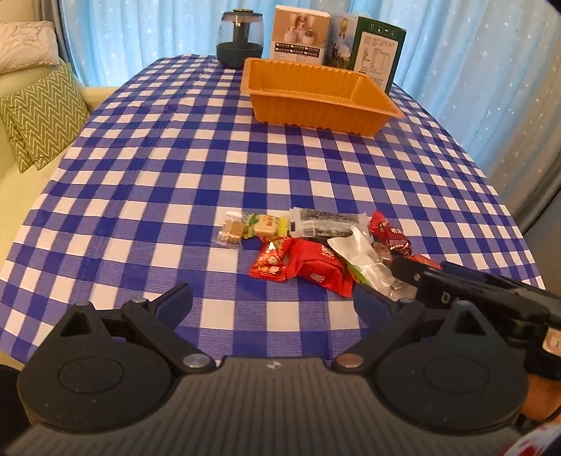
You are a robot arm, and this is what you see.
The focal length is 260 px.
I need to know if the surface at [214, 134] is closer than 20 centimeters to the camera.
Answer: No.
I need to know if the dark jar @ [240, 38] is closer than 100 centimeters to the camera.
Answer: Yes.
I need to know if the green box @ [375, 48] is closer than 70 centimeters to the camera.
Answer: Yes.
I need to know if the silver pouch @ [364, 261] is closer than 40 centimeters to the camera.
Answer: Yes.
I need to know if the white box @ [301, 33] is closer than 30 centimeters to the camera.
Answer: No.
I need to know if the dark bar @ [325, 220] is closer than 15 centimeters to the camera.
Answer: No.
